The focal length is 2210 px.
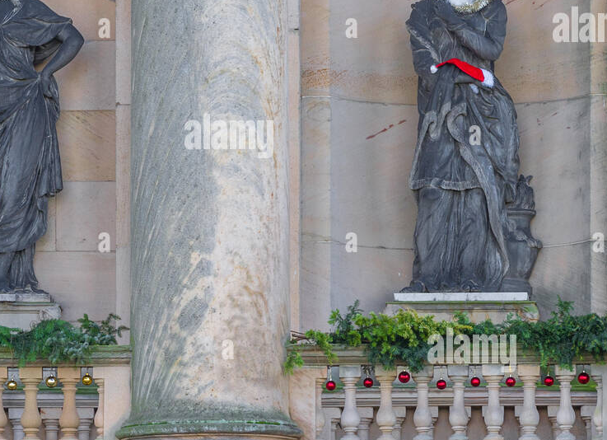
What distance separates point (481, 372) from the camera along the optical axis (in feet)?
64.2

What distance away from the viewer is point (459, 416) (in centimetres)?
1946

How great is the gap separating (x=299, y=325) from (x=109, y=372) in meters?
2.37

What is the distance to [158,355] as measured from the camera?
18981 mm

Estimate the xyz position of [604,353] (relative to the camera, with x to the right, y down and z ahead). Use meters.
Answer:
(2.64, 1.17, 19.50)

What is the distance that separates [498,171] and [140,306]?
418cm

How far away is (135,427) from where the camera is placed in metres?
18.9

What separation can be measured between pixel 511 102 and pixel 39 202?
15.4ft

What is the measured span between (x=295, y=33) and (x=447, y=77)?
1533 mm

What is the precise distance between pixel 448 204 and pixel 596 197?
4.78 ft

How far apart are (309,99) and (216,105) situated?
2.72 m

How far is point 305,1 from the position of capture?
2202 centimetres

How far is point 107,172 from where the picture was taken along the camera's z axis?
22.0m

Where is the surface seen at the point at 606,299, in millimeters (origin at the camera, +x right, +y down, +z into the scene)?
(2903, 761, 21286)

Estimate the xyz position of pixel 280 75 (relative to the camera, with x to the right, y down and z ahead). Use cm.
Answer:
(-21, -130, 1978)

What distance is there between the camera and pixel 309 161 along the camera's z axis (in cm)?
2171

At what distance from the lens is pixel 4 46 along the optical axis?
21.4 m

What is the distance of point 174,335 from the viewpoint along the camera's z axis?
62.1 ft
